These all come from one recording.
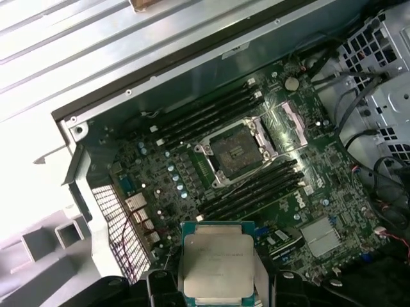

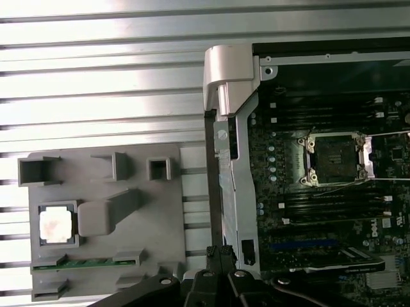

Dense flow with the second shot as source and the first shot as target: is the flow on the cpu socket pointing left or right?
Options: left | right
left
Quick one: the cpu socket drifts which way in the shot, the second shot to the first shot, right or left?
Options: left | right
left
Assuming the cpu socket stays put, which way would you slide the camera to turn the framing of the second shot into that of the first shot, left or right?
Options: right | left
right
